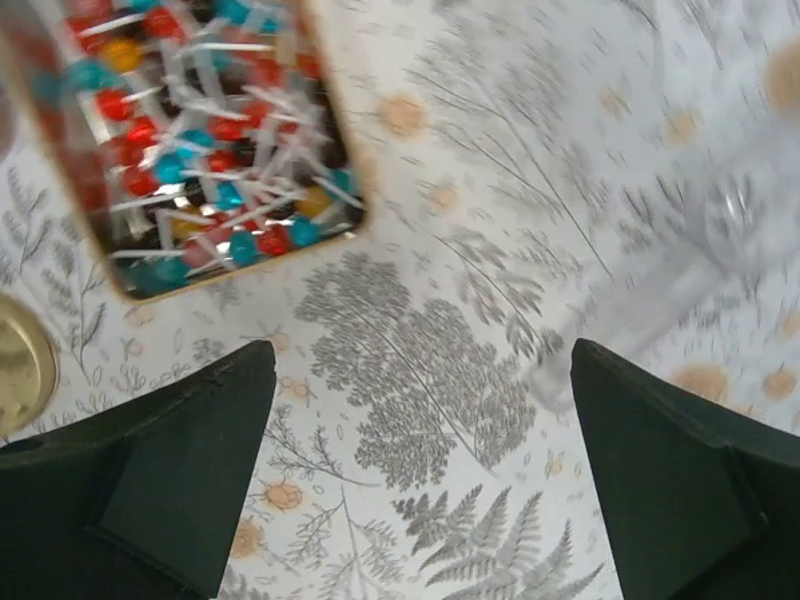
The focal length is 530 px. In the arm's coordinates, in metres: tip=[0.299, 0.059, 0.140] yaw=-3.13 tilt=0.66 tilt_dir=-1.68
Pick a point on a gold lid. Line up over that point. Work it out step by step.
Gold lid: at (28, 360)
Going straight down, the gripper lands at: (404, 268)
Offset right in the image ≈ -0.187 m
Offset up in the image ≈ -0.041 m
Image right, in the arm's axes = (cos(yaw), sin(yaw)) = (cos(-3.13), sin(-3.13)) = (-1.000, -0.012)
Image up, in the arm's axes = (-sin(yaw), cos(yaw)) = (0.012, -1.000)
Move = offset right × image right + offset up × image up = -0.187 × (-1.000, -0.012) + (-0.041) × (0.012, -1.000) = (0.187, 0.043) m
Goal = tip + move = (0.299, 0.059) + (0.187, 0.043) = (0.486, 0.102) m
Distance to move = √(0.187² + 0.043²) = 0.192 m
Already lined up (within 0.02 m)? 0.192 ≥ 0.02, so no
